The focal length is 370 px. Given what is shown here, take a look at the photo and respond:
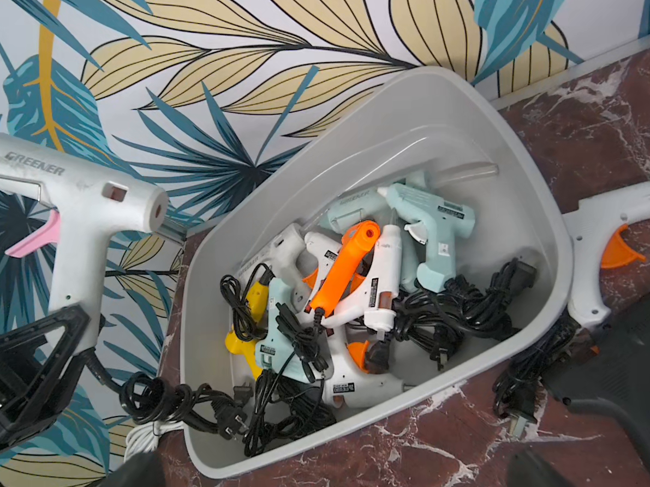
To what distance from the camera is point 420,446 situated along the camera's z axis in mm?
361

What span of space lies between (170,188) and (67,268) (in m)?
0.444

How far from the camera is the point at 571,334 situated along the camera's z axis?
30.7 centimetres

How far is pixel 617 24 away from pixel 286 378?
1.707 ft

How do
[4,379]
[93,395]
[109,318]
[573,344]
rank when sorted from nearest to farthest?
[4,379]
[573,344]
[93,395]
[109,318]

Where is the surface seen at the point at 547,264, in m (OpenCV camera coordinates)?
(0.206, 0.018, 0.335)

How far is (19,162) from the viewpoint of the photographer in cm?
29.9

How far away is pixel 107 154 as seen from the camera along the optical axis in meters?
0.643

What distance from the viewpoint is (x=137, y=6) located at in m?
0.419

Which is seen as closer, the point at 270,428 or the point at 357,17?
the point at 357,17

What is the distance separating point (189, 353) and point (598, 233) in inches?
19.36

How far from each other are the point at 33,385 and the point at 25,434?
0.037 metres

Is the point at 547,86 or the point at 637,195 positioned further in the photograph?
the point at 547,86

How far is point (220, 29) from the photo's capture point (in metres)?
0.434

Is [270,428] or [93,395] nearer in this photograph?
[270,428]

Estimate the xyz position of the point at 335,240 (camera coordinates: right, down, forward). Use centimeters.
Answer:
(1.5, -0.3, 48.9)

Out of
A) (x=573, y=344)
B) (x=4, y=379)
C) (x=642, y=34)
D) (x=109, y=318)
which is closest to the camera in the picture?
(x=4, y=379)

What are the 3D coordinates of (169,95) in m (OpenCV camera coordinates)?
(-0.214, -0.190, 0.523)

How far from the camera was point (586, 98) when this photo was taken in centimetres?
38.8

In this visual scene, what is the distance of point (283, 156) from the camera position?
1.995 feet

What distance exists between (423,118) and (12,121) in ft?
2.035

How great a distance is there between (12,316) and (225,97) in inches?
19.03

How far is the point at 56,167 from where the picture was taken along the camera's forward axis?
0.302 meters
